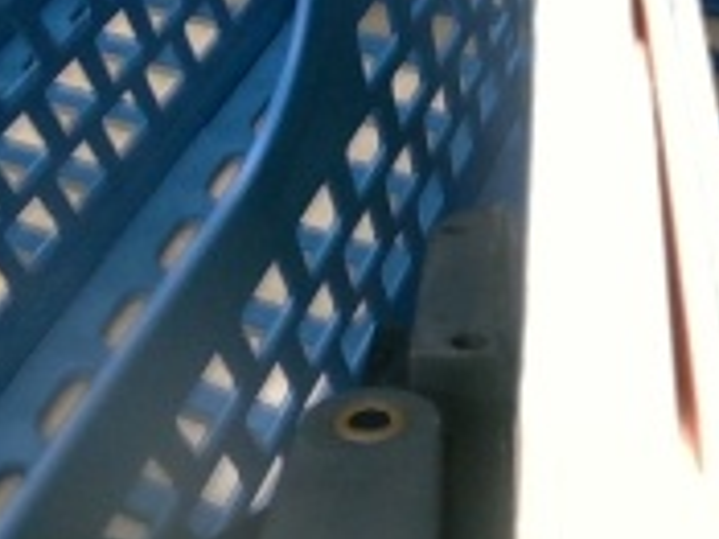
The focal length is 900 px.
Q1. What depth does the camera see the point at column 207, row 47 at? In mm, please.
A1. Depth: 262 mm.

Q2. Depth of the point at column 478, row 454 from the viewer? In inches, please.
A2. The camera is 3 in from the point at column 478, row 454.

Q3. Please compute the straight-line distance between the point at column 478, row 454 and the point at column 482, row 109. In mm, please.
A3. 147 mm or so.

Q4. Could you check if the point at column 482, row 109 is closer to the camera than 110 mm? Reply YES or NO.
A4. NO

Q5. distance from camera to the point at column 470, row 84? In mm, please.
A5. It's about 203 mm away.

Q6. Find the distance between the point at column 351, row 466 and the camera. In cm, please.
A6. Close to 7 cm.

